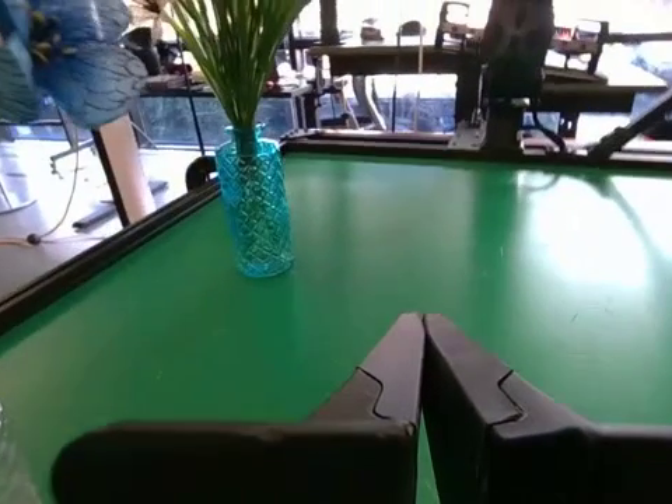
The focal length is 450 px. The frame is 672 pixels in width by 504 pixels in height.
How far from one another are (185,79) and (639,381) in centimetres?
241.3

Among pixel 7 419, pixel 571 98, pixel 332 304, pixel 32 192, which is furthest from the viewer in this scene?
pixel 32 192

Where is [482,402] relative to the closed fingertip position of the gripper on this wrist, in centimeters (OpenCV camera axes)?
(0.0, 0.1, -4.6)

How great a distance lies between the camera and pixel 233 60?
33.8 cm

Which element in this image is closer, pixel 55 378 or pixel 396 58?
pixel 55 378

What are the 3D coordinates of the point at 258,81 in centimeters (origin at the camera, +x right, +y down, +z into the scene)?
(-5.8, -12.9, 35.2)

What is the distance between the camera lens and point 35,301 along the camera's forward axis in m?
0.406

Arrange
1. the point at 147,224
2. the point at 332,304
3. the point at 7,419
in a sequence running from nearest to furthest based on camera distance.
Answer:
the point at 7,419 < the point at 332,304 < the point at 147,224

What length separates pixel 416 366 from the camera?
0.075m

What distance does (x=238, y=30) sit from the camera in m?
0.325

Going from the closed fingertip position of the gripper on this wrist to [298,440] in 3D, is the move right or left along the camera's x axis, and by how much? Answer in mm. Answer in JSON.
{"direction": "left", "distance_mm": 24}

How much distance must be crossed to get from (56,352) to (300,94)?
2.021 meters

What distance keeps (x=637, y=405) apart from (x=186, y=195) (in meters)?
0.531

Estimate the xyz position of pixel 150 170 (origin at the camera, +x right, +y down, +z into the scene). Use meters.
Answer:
(-1.428, -0.635, 3.668)

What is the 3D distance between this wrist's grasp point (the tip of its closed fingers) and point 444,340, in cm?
2.3

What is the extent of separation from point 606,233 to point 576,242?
0.046 metres

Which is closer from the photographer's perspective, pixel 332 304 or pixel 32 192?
pixel 332 304

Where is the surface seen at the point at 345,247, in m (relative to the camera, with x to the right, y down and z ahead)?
(0.010, -0.005, 0.469)

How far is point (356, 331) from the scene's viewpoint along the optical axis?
347mm

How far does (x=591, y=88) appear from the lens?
2.962ft

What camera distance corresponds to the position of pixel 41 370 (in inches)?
13.30

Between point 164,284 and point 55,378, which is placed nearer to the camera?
point 55,378

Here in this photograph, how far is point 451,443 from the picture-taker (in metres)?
0.073

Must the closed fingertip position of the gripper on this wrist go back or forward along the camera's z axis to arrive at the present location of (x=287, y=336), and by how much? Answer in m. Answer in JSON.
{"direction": "forward", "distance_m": 0.240}

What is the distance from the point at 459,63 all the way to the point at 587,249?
669 millimetres

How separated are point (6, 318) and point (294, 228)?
10.45 inches

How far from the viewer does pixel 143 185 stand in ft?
7.728
